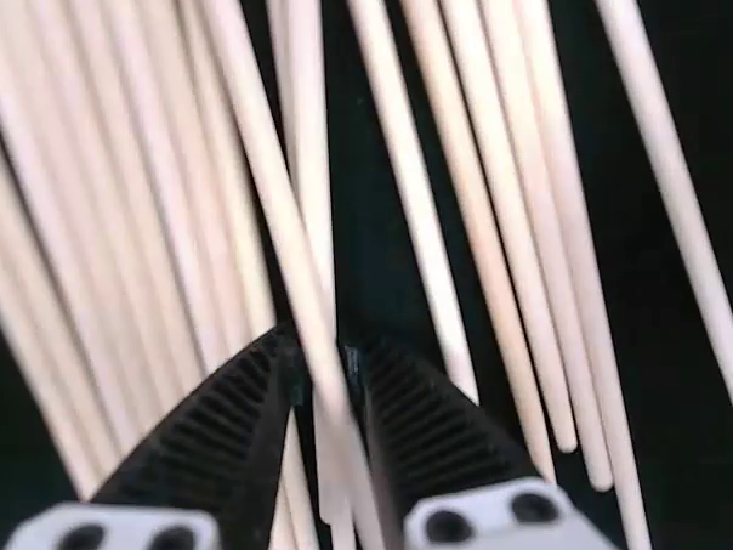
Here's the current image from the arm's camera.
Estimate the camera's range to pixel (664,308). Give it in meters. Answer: Pixel (664,308) sits about 0.133m away.
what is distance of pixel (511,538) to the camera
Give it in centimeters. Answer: It's 7.3cm away.
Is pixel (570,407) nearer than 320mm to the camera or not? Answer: yes
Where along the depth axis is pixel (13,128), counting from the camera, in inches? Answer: I'd say 4.1in.
